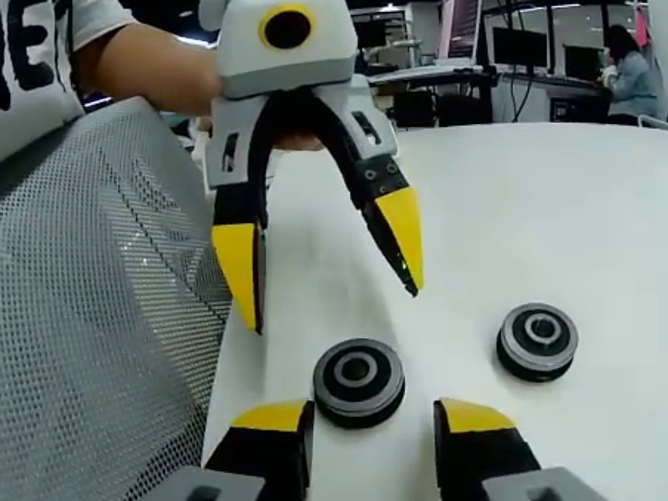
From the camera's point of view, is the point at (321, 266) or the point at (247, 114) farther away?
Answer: The point at (321, 266) is the more distant one.
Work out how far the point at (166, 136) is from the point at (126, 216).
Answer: approx 10.4 cm
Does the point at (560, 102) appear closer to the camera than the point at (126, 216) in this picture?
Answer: no
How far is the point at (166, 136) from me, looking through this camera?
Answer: Its depth is about 25.9 cm.
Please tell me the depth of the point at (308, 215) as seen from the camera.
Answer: About 32.4 cm.
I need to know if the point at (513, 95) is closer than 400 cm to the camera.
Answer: yes
